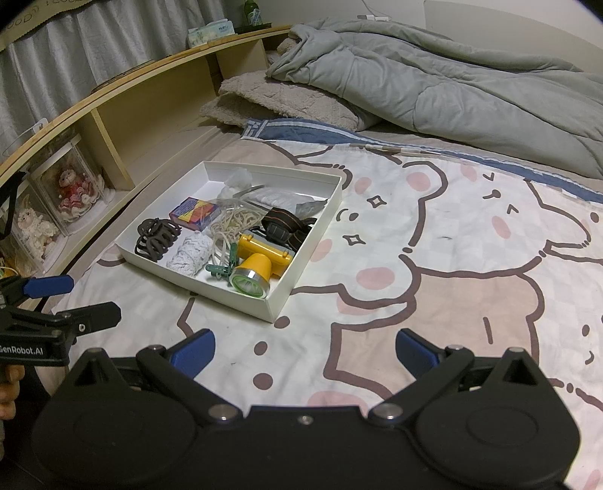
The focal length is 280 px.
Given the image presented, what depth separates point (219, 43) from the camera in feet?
2.244

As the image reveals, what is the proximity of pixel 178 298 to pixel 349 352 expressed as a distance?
0.839 ft

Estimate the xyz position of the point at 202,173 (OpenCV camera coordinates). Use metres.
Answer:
(-0.235, -0.198, 0.574)

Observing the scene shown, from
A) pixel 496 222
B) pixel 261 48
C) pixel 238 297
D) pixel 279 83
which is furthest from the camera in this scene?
pixel 261 48

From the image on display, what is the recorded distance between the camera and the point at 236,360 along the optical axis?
0.301m

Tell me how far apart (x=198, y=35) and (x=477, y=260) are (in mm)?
1142

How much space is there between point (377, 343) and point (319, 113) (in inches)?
23.55

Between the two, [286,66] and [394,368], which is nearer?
[394,368]

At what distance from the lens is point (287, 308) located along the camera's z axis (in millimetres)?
350

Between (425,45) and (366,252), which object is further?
(425,45)

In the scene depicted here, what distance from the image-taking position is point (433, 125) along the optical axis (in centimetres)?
60.3

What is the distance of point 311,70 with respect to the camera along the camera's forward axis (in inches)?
23.97

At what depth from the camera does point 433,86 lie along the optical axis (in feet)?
1.950

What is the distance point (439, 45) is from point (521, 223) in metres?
0.710

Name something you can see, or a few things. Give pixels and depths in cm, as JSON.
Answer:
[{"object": "colourful card box", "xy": [194, 213], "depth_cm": 48.1}, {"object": "yellow headlamp", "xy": [260, 264], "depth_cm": 34.9}, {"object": "white shallow box", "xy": [286, 287], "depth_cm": 34.7}]

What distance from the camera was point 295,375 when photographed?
0.915 ft

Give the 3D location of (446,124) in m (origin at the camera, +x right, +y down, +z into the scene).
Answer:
(0.347, -0.345, 0.583)

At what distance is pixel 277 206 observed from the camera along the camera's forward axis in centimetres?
45.9
